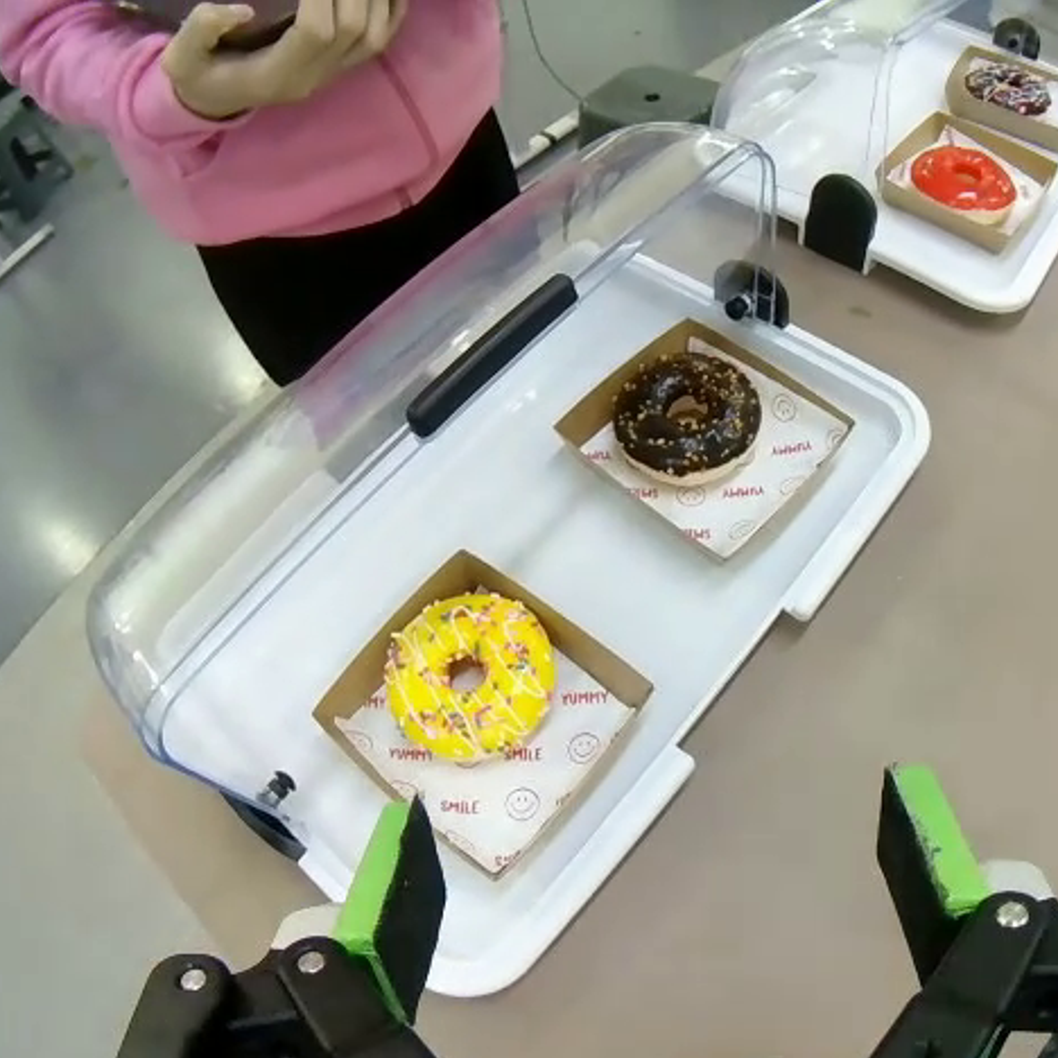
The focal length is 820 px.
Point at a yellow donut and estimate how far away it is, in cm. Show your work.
Position in the image: (491, 631)
Edge pixels: (387, 678), (554, 678)
Size in the image = 554 - 387 = 167 px
True size ≈ 9.1 cm
Distance = focal length * true size / size in the image = 820 * 9.1 / 167 = 44.7 cm
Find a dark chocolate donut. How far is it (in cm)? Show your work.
Position in the image: (697, 439)
Edge pixels: (615, 434), (757, 393)
Size in the image = sqrt((757 - 615)^2 + (434 - 393)^2) = 148 px
True size ≈ 9.2 cm
Distance = focal length * true size / size in the image = 820 * 9.2 / 148 = 51.0 cm
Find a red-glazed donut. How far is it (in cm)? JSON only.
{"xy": [955, 177], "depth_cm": 60.1}
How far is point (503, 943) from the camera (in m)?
0.369
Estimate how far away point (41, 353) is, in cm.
196.9
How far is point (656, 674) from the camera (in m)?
0.450
